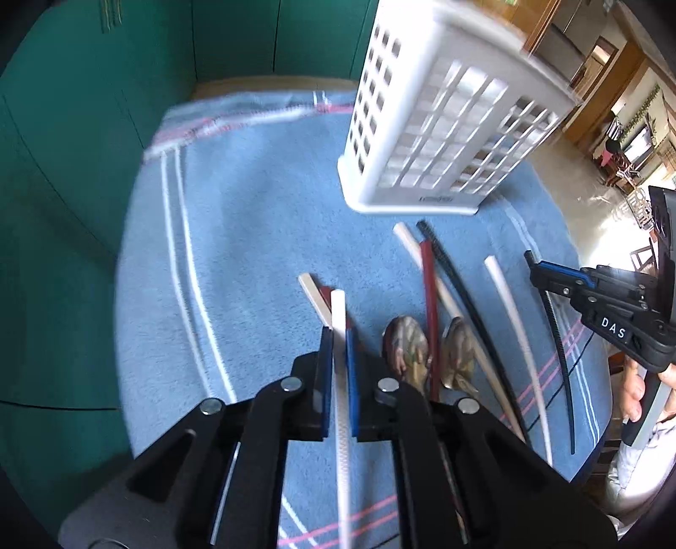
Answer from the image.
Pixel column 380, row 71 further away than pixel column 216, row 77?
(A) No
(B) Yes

A

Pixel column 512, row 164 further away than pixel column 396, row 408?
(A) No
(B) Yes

B

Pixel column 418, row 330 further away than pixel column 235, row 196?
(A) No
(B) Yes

A

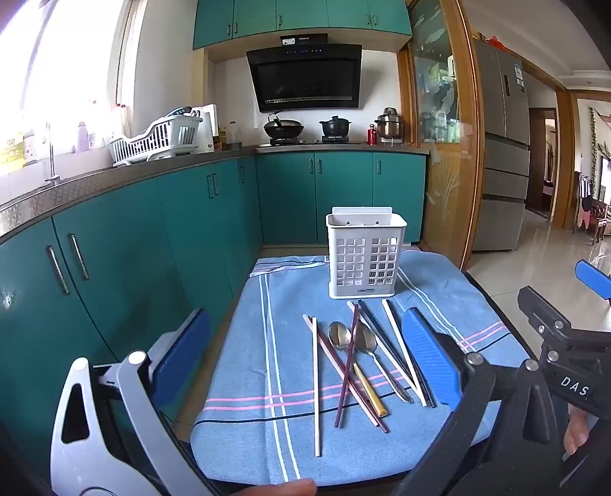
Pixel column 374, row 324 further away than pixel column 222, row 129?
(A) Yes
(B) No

B

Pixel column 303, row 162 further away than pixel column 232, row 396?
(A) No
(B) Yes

B

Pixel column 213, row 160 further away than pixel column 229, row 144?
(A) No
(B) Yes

A

